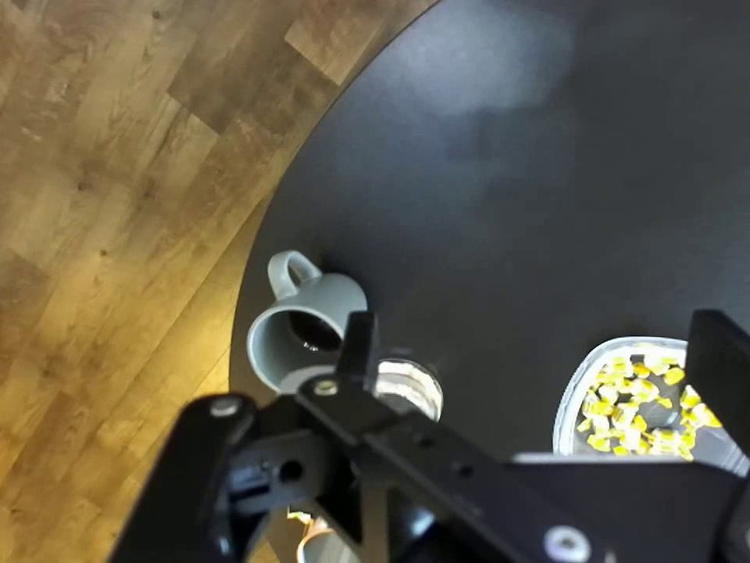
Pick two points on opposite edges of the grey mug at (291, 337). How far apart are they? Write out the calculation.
Physical size ≈ 11.0 cm
Endpoints: (267, 385), (324, 273)
Size in the image = √((324 − 267)² + (385 − 273)²) = 126 px
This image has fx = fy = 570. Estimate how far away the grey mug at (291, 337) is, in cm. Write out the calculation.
Distance = focal length × physical size ÷ size in the image = 570 × 11.0 ÷ 126 = 49.8 cm
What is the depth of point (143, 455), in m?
1.663
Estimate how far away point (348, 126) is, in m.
0.502
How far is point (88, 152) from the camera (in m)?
1.358
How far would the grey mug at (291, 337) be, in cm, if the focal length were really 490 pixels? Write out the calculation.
Distance = focal length × physical size ÷ size in the image = 490 × 11.0 ÷ 126 = 42.8 cm
